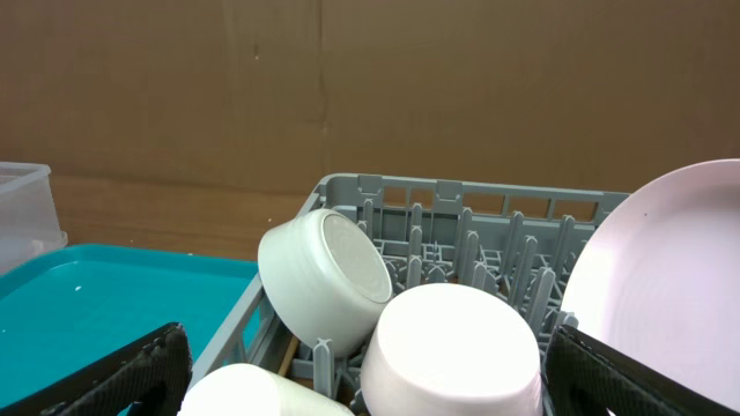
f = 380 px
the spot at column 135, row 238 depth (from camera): 0.503 m
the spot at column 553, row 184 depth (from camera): 0.581 m
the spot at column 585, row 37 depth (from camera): 0.494 m
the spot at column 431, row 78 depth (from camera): 0.543 m
